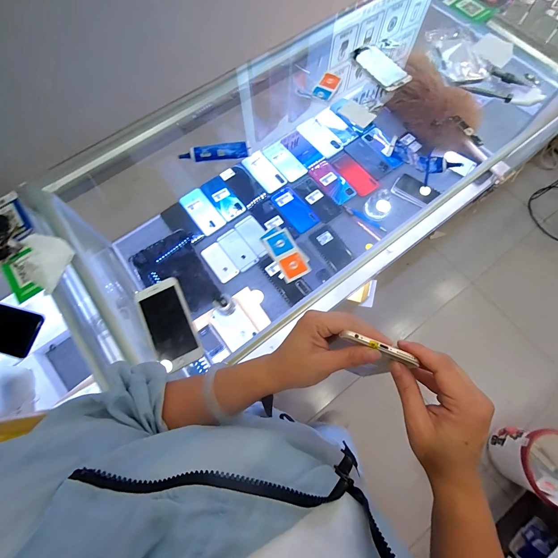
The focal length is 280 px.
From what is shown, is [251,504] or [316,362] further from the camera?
[316,362]

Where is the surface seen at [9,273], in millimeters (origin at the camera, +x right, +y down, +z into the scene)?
(-500, -10, 522)

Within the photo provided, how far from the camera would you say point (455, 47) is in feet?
2.15

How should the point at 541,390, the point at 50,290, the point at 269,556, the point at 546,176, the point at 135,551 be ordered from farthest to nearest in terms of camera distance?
the point at 546,176, the point at 541,390, the point at 50,290, the point at 269,556, the point at 135,551

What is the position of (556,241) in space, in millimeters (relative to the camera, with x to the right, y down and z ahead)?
(1405, -191, 1424)

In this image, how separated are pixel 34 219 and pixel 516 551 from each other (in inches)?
68.74

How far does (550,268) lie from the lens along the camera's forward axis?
138.5 centimetres

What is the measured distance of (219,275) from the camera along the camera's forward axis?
2.586 feet

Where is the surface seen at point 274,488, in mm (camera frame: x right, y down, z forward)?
(-3, 140, 188)

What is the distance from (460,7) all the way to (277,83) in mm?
1279

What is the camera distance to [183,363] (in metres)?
0.45

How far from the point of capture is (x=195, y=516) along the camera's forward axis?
0.16 metres

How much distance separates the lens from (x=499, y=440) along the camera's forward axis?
1.13 meters

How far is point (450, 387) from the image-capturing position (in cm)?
23.1

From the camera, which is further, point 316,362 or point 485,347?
point 485,347

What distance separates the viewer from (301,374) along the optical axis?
271mm

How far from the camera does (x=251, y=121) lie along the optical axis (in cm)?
184.4

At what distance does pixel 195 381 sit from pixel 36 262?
0.39m

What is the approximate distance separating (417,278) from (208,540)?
1480mm

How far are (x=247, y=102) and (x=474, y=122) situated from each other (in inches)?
52.63

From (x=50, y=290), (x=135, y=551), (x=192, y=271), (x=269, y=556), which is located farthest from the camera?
(x=192, y=271)

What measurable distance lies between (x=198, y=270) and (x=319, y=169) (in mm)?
489
